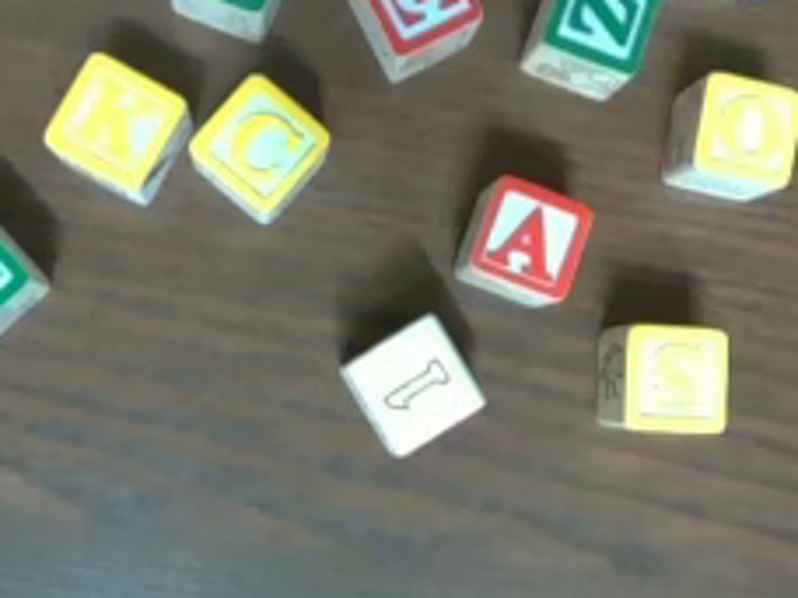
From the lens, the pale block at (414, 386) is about 319 millimetres away.
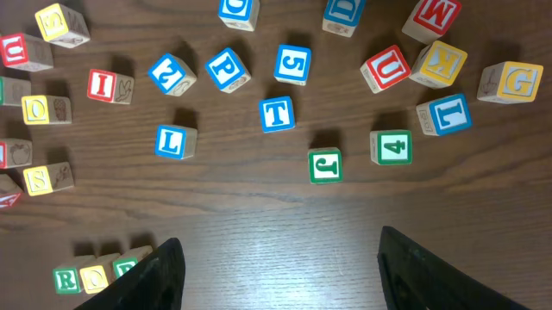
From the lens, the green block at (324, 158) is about 259 millimetres away.
